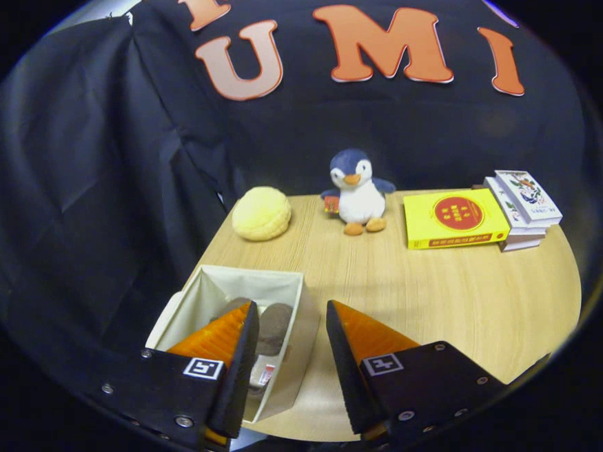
### The penguin plush near (x=362, y=191) — depth? No need to be exact. Write numbers in words.
fifty-two centimetres

### The yellow bun-shaped plush near (x=260, y=213) from the yellow book near (x=457, y=218), distance? No need to be exact. Write numbers in words.
fifty centimetres

### Can you estimate how wide the yellow bun-shaped plush near (x=260, y=213) actually is? No need to be exact. Write numbers in words.
sixteen centimetres

### Depth reading at the yellow bun-shaped plush near (x=260, y=213)? No need to be exact. Write numbers in words.
fifty-eight centimetres

### please estimate depth for the yellow book
No need to be exact. Write numbers in words.
forty-four centimetres

